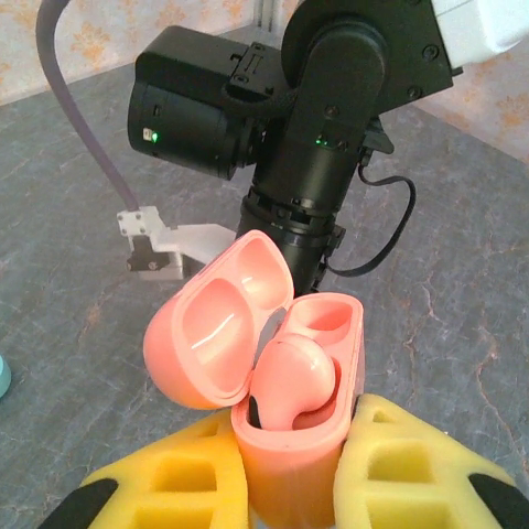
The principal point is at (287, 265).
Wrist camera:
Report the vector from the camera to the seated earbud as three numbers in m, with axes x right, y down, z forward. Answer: (0.001, 0.018, 0.073)
